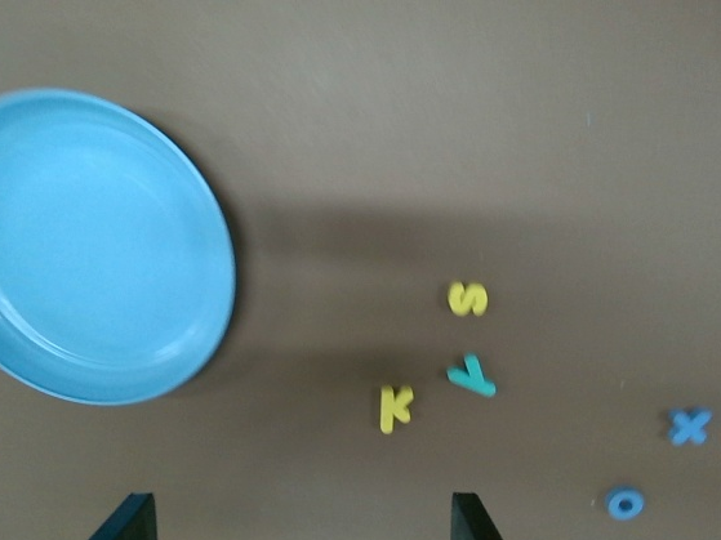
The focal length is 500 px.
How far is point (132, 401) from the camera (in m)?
0.341
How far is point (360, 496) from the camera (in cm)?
38.3
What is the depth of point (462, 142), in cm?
30.1
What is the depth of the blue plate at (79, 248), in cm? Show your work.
Real span ≈ 19.8 cm
Opposite edges: (78, 93), (78, 401)
Span in the image = 401 − 93 = 308 px
Distance from the camera = focal length × real span / span in the image = 500 × 19.8 / 308 = 32.1 cm
